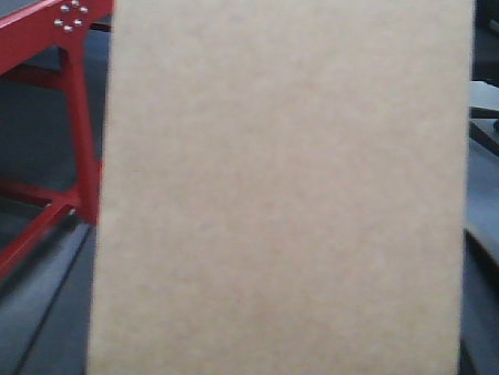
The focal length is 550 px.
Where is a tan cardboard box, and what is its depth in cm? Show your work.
Pixel: (288, 128)
Edges: (106, 120), (465, 135)
Size in the image = sqrt((465 - 106)^2 + (135 - 120)^2) = 359 px
Actual size ≈ 5.0 cm
Distance from the camera = focal length * actual size / size in the image = 550 * 5.0 / 359 = 7.7 cm
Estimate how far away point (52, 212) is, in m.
1.629
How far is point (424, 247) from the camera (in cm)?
7.6
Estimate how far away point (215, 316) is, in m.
0.076
